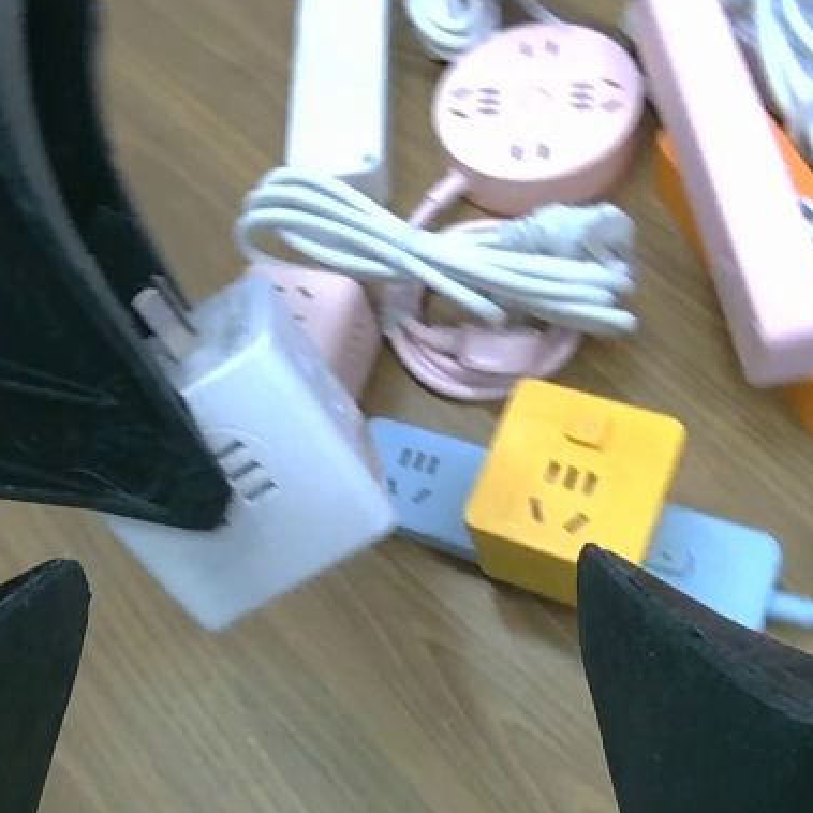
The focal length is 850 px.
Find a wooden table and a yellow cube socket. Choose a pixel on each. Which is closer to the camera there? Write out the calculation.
Wooden table: at (374, 801), depth ≈ 33.9 cm
Yellow cube socket: at (573, 483), depth ≈ 27.9 cm
Comparison: 27.9 < 33.9
Closer to the camera: yellow cube socket
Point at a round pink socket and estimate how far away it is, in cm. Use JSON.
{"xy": [539, 104], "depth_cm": 41.0}
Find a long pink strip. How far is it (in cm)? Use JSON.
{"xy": [741, 179], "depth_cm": 32.1}
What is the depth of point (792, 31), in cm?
36.8
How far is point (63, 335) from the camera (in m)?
0.170
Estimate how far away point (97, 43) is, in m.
0.216
